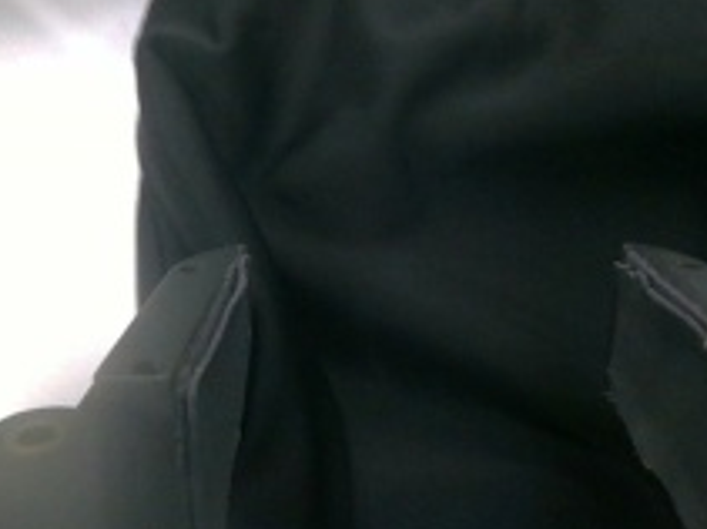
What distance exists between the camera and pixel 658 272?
0.308 ft

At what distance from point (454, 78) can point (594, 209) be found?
0.160 feet

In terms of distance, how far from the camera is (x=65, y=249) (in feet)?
0.541

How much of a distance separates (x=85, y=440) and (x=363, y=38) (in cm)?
15.1

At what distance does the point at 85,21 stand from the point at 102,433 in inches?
6.68

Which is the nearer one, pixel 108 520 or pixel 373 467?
pixel 108 520

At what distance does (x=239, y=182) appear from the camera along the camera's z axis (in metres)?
0.181

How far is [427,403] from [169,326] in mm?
78

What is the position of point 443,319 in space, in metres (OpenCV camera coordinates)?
(0.019, 0.012, 0.152)

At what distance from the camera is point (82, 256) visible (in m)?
0.164

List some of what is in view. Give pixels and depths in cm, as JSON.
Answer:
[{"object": "dark cloth", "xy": [527, 105], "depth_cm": 17.3}]

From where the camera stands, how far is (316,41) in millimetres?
194

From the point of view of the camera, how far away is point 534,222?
167 millimetres

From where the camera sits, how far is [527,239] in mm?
165

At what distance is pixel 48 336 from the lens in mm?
154

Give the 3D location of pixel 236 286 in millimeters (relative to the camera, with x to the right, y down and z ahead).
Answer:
(-15, 3, 95)

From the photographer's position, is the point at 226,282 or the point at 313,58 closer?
the point at 226,282

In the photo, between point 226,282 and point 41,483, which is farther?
point 226,282
